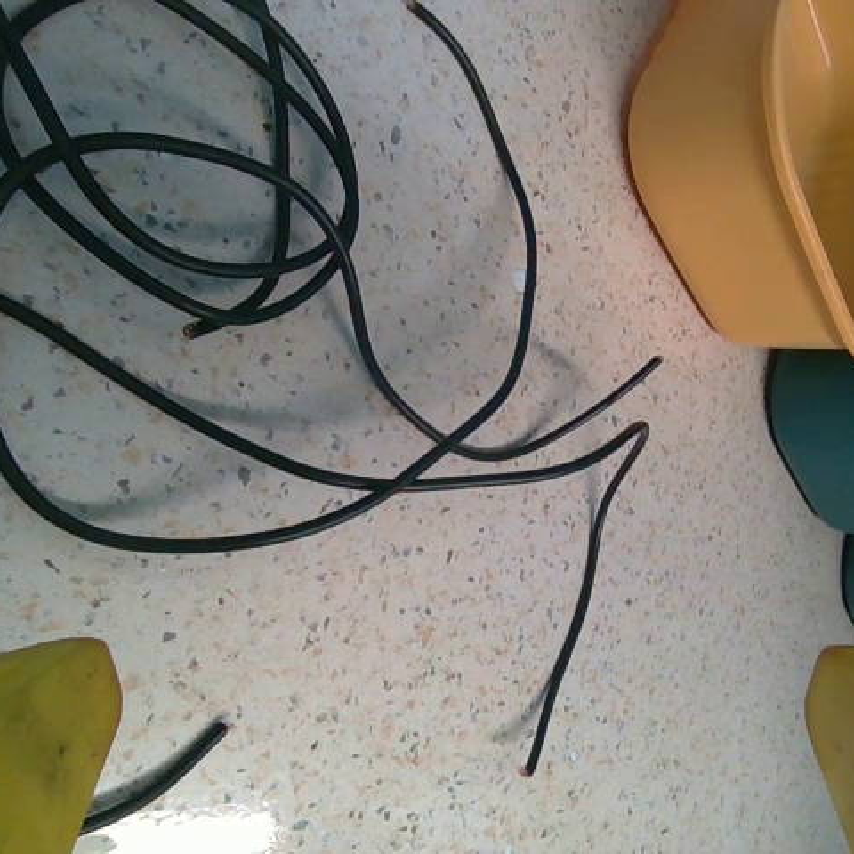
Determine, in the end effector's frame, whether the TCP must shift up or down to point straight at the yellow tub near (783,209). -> up
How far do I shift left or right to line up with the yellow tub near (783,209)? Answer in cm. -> 11.0 to the right
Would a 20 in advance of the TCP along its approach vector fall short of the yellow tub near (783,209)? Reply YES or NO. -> NO
